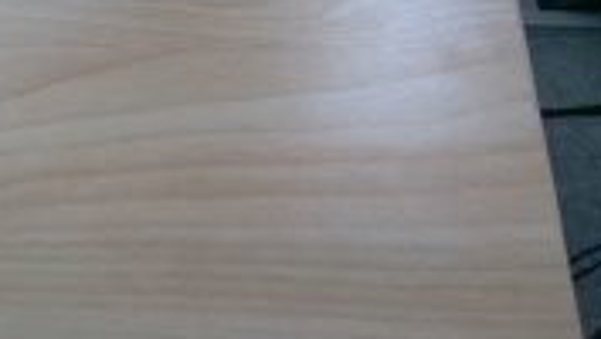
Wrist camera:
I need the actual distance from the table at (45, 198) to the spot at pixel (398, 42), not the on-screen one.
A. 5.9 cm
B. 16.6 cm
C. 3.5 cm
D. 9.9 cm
D
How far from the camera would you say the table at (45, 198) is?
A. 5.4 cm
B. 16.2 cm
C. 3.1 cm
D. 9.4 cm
B
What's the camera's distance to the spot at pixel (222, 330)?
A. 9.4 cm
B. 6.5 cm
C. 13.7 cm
C
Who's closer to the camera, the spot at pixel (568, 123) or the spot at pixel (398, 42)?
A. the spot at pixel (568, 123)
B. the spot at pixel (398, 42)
B
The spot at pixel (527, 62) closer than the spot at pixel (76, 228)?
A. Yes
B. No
B
